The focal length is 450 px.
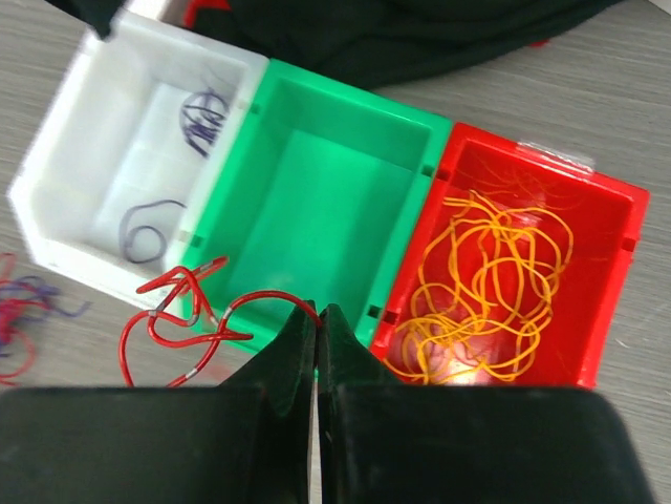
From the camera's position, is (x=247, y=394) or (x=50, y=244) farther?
(x=50, y=244)

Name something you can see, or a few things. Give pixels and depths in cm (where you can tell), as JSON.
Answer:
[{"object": "looping red cable", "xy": [184, 316]}, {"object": "red bin", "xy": [536, 158], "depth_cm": 26.6}]

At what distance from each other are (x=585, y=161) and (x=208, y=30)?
0.306 metres

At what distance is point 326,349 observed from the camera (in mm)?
100

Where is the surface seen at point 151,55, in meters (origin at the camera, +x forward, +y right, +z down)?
(0.320, -0.131, -0.140)

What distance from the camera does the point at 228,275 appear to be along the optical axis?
33.6 cm

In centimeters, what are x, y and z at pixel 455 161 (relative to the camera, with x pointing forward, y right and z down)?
(26.8, 7.0, -5.3)

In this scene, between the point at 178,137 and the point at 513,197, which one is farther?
the point at 178,137

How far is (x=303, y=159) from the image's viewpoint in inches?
13.83

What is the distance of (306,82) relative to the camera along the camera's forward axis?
10.97 inches

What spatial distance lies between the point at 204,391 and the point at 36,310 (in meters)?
0.385

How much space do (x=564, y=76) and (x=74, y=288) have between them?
415 millimetres

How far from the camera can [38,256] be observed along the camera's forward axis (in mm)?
312

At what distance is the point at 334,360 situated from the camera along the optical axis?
9.3 cm

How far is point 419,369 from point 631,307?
162mm

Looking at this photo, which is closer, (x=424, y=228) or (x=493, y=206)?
(x=424, y=228)

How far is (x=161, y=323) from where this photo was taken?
0.339 m

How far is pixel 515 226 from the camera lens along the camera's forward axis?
327 mm
